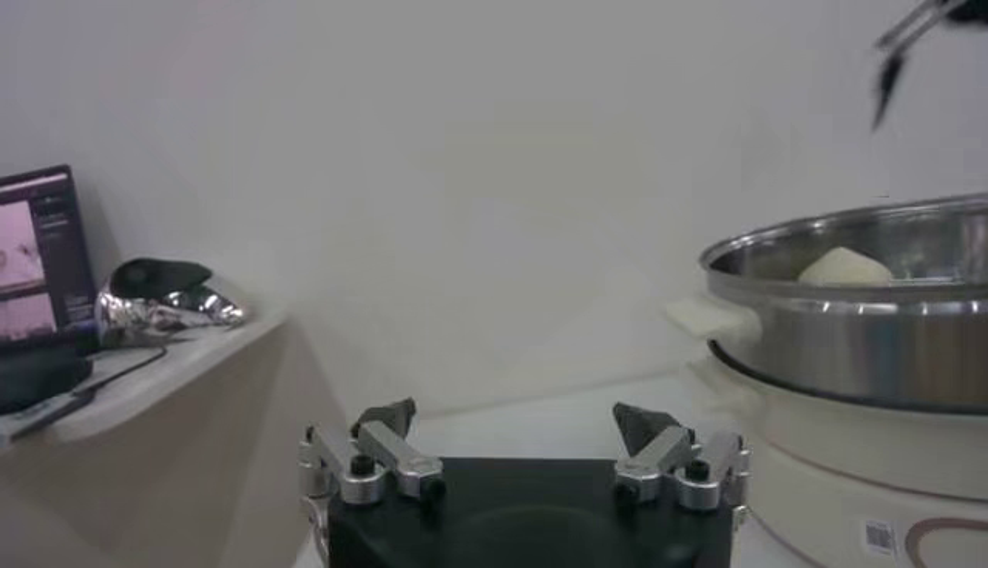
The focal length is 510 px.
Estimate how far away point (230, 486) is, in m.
0.795
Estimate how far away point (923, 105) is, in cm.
66.7
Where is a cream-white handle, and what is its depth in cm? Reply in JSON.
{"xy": [715, 320], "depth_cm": 35.3}
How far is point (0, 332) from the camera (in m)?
0.700
